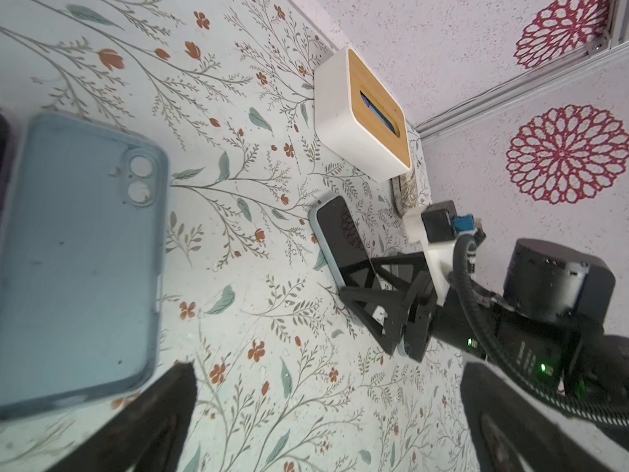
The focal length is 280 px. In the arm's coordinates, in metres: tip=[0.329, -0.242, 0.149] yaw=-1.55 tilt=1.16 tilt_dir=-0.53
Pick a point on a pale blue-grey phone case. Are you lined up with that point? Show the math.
Pale blue-grey phone case: pixel (67, 337)
Going straight down, the gripper lands at: (158, 367)
Error right in the image ≈ -0.049 m
Error up in the image ≈ 0.015 m
Image right, in the arm's axes = (cos(yaw), sin(yaw)) = (cos(-1.55), sin(-1.55)) = (0.021, -1.000)
Image up, in the arm's axes = (-sin(yaw), cos(yaw)) = (1.000, 0.021)
Move = error right × image right + error up × image up = -0.049 × (0.021, -1.000) + 0.015 × (1.000, 0.021) = (0.014, 0.049) m
New position = tip + move = (0.329, -0.242) + (0.014, 0.049) = (0.343, -0.193) m
Length of the move = √(0.014² + 0.049²) = 0.051 m
Lined up (within 0.02 m)? 0.051 ≥ 0.02, so no
